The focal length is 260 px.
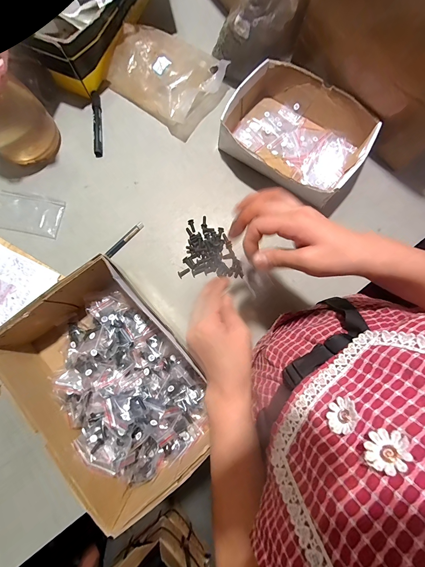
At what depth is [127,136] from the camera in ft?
1.684

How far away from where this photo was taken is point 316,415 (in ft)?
0.705

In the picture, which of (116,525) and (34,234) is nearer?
(116,525)

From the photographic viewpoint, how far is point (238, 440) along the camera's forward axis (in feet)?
0.956

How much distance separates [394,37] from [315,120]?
0.544 feet

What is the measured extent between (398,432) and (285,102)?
0.586 m

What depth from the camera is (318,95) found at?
49.2 centimetres

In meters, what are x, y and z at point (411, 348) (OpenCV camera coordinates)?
(0.152, 0.049, 0.200)

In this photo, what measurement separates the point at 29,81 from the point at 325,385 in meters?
0.674

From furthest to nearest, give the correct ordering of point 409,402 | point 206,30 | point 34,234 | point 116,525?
point 206,30 > point 34,234 > point 116,525 > point 409,402

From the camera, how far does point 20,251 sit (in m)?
0.467

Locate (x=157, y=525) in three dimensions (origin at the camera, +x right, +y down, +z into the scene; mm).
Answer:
(-208, 921, 996)

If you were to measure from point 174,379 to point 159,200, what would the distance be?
0.318 meters

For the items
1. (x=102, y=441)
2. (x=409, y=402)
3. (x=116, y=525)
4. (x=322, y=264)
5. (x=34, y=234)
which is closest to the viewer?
(x=409, y=402)

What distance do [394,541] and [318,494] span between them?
0.144 feet

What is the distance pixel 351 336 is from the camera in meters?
0.305

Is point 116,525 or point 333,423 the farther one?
point 116,525

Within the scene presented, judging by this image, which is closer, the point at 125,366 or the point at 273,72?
the point at 125,366

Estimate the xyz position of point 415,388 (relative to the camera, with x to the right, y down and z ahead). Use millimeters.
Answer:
(143, 74, 185)

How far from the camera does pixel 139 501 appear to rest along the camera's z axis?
14.31 inches

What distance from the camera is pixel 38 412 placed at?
0.356 meters

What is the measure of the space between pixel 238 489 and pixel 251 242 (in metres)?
0.287

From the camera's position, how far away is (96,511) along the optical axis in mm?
323
